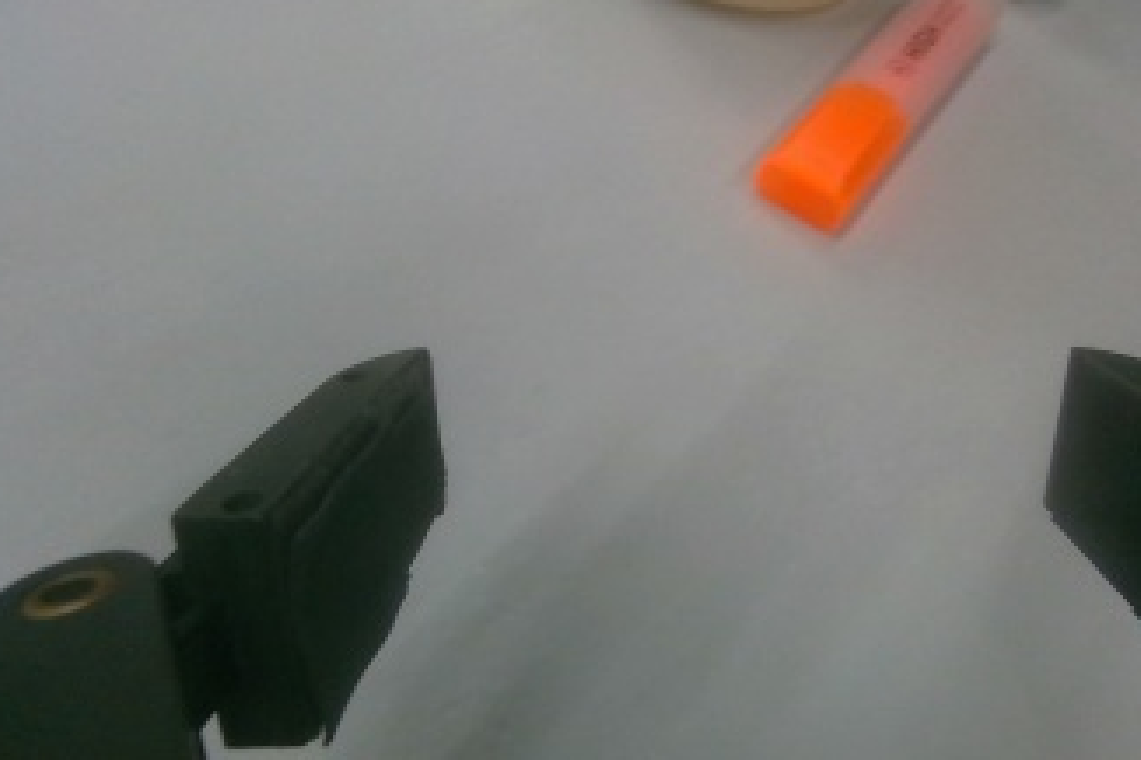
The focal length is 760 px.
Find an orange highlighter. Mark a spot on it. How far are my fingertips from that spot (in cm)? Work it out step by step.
Where the fingertips would meet: pixel (737, 383), depth ~ 11.2 cm
Orange highlighter: pixel (824, 162), depth ~ 18.0 cm
Forward = object depth - fingertip depth = 18.0 - 11.2 = 6.8 cm
Right of the fingertips ~ 2.7 cm
Down from the fingertips ~ -4.8 cm
Distance = sqrt(forward**2 + right**2 + down**2) = sqrt(6.8**2 + 2.7**2 + (-4.8)**2) = 8.8 cm
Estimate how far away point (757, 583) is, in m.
0.133
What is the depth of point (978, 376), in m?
0.166
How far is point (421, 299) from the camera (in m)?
0.157
